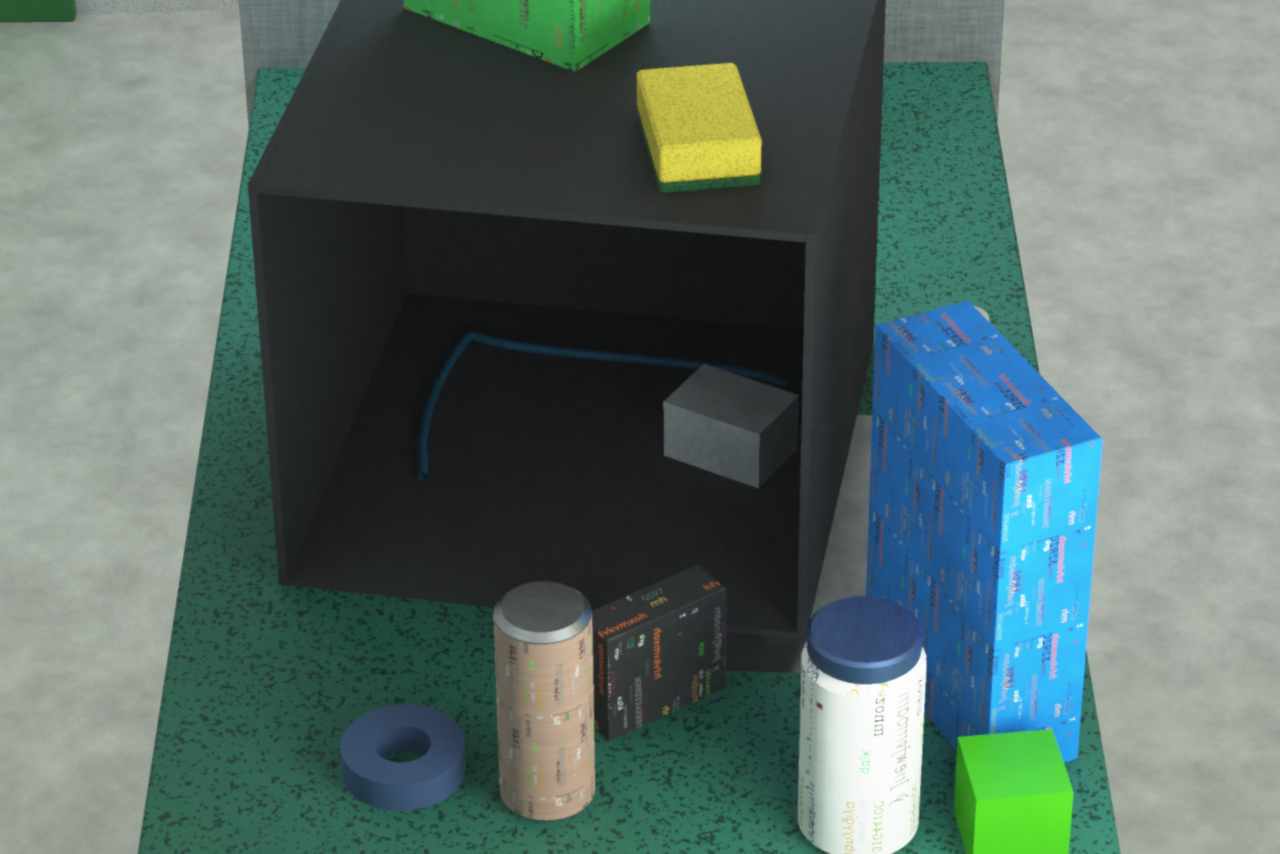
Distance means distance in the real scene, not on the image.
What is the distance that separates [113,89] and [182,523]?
2.940ft

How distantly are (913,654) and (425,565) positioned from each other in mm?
394

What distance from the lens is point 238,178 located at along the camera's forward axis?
4.332 metres

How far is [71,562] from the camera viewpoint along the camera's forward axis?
3.731m

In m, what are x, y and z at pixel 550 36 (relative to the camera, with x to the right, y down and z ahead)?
(-0.052, -0.229, 2.181)

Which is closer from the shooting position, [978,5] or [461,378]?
[461,378]

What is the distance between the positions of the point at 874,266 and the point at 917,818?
47.9 centimetres

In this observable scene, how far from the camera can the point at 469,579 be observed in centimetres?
224.0

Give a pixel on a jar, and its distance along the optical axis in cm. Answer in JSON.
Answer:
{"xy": [861, 726], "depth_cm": 198.0}

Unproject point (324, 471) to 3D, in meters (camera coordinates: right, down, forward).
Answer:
(-0.196, 0.028, 2.311)

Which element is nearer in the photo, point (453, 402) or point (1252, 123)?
point (453, 402)

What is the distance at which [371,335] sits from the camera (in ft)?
7.888

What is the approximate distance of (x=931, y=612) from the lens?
2.098 m

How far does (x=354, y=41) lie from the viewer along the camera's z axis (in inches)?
87.21

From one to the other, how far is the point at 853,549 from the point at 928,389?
26.3 cm

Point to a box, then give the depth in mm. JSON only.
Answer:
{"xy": [983, 523], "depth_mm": 2004}

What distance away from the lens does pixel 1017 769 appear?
79.60 inches

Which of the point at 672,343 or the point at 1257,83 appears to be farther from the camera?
the point at 1257,83

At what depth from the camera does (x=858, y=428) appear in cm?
237.5
